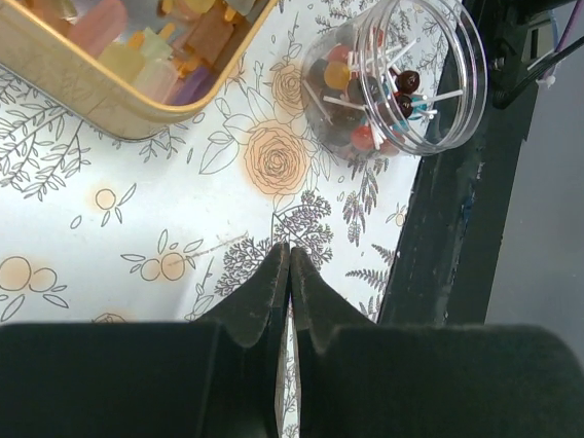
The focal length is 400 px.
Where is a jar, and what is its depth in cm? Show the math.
Position in the image: (407, 79)
Opposite edges: (305, 105), (483, 52)
Size in pixels = sqrt((483 - 305)**2 + (105 - 52)**2) = 186 px
Physical size ~ 10.9 cm
Depth = focal length * physical size / size in pixels = 400 * 10.9 / 186 = 23.4 cm
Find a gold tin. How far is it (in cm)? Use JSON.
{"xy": [7, 33], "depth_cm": 12.2}
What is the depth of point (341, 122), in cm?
22.0
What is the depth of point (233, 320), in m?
0.080
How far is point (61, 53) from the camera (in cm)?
12.0
